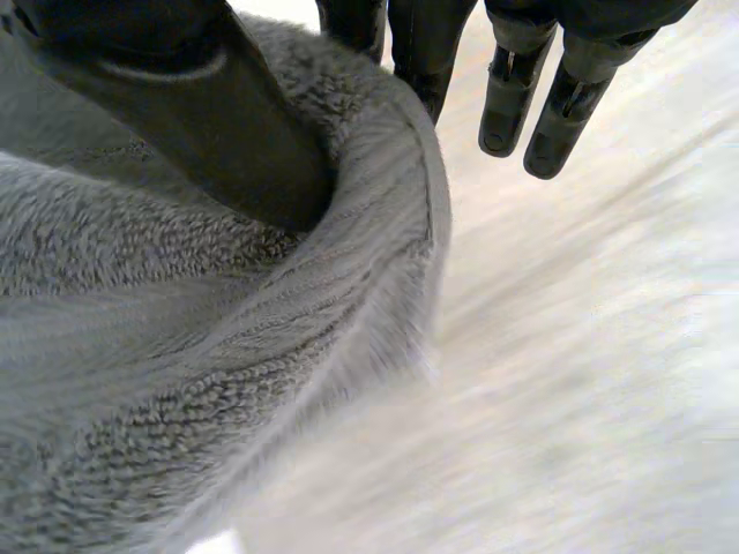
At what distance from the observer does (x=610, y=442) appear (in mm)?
484

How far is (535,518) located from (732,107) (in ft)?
1.902

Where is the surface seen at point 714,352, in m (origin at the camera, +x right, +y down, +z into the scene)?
(0.379, 0.086, 0.489)

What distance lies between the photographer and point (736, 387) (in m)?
0.471

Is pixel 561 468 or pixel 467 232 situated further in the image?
pixel 467 232

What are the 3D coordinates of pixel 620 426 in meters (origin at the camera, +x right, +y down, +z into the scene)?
(0.276, 0.166, 0.487)

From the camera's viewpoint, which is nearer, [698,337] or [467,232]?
[698,337]

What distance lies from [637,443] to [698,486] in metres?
0.060

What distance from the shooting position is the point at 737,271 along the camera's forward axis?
515 millimetres

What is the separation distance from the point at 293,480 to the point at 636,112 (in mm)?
679

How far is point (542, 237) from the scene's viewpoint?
601 mm

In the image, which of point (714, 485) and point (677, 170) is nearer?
point (714, 485)

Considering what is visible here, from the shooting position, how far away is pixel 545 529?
46.9 cm

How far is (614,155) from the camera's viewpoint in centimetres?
61.8

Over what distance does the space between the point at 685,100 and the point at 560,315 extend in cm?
35.8

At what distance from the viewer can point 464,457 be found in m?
0.519

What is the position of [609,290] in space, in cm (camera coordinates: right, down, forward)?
(29.5, 2.1, 54.8)

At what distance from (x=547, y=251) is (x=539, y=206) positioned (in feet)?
0.228

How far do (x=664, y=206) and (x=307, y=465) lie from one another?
555 mm

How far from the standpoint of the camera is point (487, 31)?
0.788 m

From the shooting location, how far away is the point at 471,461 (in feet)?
1.690
